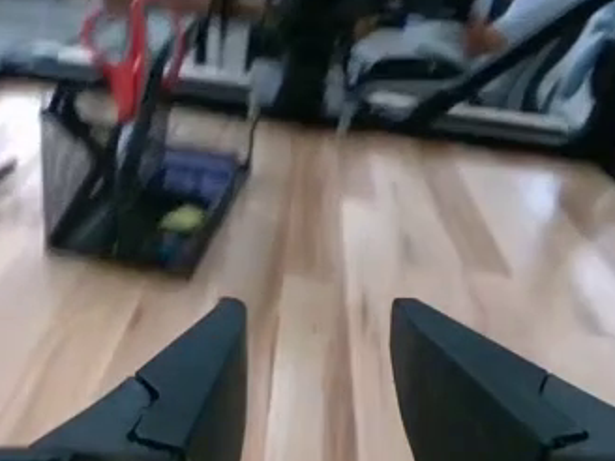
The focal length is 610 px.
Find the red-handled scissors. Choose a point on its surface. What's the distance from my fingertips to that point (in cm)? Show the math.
Where the fingertips would meet: at (329, 331), depth ≈ 11.0 cm
Red-handled scissors: at (124, 70), depth ≈ 42.8 cm
Ahead = object depth - fingertip depth = 42.8 - 11.0 = 31.8 cm
Right of the fingertips ≈ -11.5 cm
Down from the fingertips ≈ -12.9 cm
Distance = √(ahead² + right² + down²) = √(31.8² + (-11.5)² + (-12.9)²) = 36.2 cm
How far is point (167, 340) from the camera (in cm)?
34.5
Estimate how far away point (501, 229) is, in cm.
52.5
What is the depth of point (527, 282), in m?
0.449
